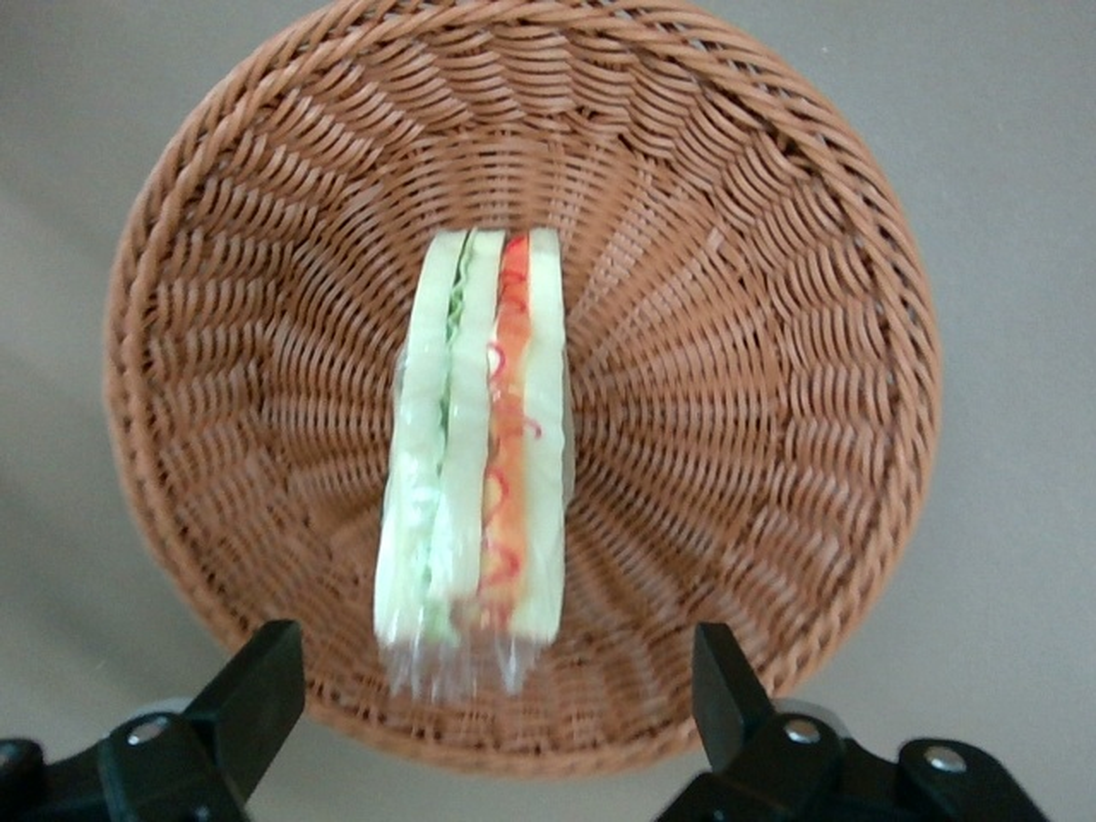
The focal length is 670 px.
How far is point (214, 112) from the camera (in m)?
0.212
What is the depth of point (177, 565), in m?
0.255
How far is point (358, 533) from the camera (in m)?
0.292
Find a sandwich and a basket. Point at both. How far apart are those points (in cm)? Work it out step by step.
Sandwich: at (478, 451), depth ≈ 18.9 cm
Basket: at (771, 343), depth ≈ 26.3 cm
Difference across the image ≈ 11.5 cm
Depth difference = 26.3 − 18.9 = 7.4 cm
Straight-line distance = √(difference across the image² + depth difference²) = √(11.5² + 7.4²) = 13.7 cm
